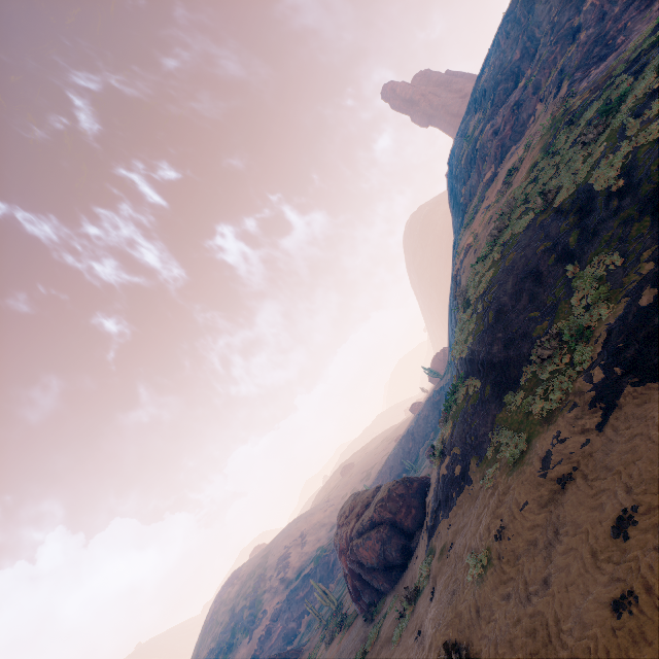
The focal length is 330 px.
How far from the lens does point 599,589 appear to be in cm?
565

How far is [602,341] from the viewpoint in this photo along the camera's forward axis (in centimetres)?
922

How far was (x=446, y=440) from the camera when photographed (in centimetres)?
1628

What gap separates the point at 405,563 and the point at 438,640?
11087 mm

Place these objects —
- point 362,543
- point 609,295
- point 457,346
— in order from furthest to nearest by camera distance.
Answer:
point 362,543 > point 457,346 > point 609,295

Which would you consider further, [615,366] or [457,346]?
[457,346]

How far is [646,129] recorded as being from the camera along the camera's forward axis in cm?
1092

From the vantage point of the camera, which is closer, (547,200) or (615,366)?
(615,366)

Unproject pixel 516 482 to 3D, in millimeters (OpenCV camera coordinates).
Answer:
(5464, 4470, 9633)

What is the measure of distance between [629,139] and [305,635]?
2503 inches

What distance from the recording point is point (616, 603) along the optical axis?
5191mm

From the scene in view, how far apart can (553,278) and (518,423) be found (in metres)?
5.90

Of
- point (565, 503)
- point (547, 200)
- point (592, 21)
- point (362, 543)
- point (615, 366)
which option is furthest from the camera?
point (592, 21)

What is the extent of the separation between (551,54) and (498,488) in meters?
39.1

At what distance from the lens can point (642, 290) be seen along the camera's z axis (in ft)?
29.4

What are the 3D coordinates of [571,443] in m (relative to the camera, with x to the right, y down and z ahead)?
(6.39, 3.00, 8.68)

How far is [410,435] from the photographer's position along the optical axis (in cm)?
6362

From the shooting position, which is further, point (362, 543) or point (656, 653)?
point (362, 543)

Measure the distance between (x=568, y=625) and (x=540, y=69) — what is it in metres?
42.2

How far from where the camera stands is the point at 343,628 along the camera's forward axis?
81.1ft

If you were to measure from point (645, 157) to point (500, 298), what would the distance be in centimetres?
652

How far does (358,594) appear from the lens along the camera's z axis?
21750 mm

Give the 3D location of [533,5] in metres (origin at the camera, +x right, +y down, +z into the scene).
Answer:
(22.74, -36.03, 36.66)
